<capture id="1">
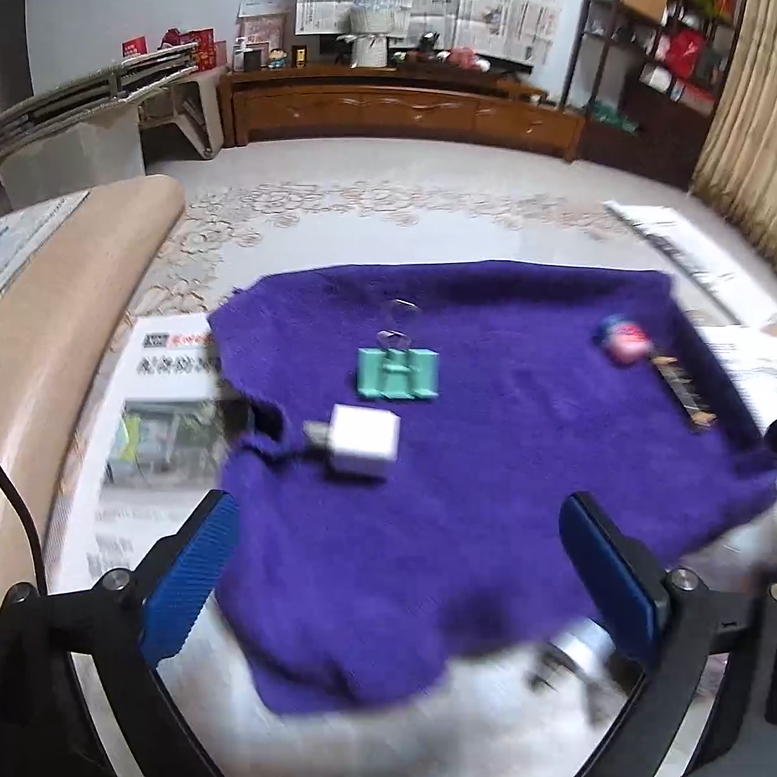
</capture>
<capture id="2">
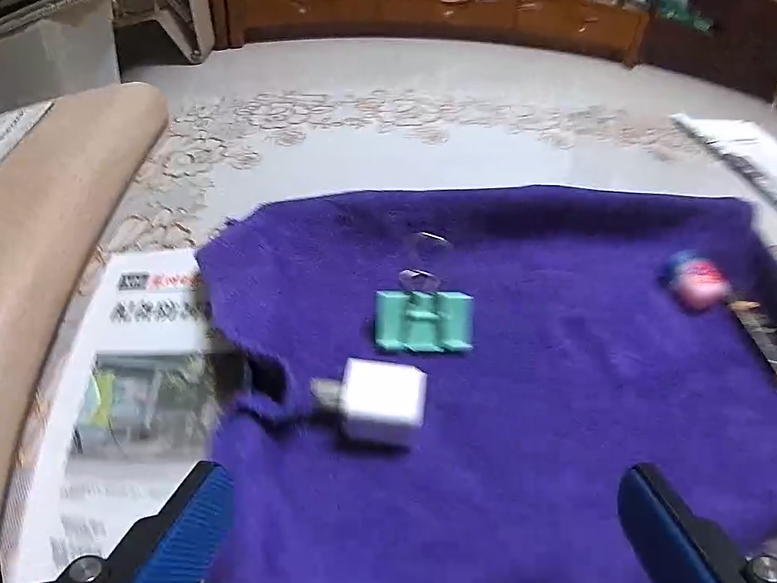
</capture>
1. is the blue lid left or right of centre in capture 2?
right
